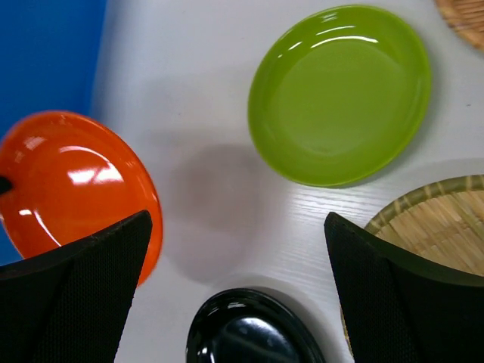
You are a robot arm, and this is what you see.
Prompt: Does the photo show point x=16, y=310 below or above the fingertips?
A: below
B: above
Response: A

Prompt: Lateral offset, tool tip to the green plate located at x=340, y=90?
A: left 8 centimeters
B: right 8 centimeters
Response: B

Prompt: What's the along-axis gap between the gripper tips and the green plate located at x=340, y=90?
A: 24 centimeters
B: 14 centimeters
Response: B

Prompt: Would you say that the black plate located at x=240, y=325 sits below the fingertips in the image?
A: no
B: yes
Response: B

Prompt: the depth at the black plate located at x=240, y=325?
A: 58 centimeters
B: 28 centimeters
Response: B

